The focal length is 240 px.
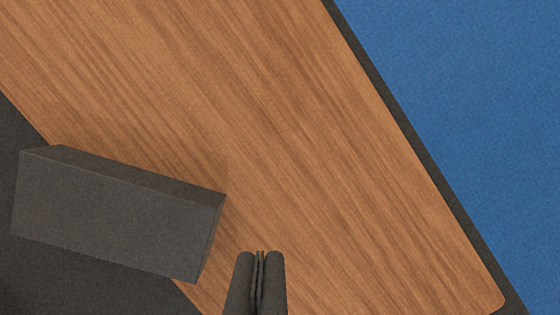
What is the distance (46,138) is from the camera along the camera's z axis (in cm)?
19.9

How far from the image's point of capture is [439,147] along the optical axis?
92.1 cm

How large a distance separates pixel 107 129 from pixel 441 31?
3.439 feet

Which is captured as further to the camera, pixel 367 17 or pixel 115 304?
pixel 367 17

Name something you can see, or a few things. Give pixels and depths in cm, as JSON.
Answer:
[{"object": "box", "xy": [115, 212], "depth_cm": 17.6}]

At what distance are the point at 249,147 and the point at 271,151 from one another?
19mm

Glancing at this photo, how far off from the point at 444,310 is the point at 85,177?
330 millimetres

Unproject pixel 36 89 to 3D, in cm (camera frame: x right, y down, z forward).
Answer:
(-19.5, -5.4, 19.2)

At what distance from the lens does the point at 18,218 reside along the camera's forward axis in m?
0.18

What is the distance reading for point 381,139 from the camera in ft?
0.66

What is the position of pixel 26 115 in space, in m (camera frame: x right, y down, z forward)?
(-0.207, -0.034, 0.196)

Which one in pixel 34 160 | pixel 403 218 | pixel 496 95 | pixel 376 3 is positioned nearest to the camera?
pixel 34 160

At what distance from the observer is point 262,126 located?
0.648 ft

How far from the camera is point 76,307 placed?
0.23 metres

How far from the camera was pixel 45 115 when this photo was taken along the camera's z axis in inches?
7.72

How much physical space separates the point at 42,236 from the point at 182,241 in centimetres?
10.5

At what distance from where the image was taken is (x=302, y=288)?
226 mm

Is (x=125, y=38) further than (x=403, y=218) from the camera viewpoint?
No
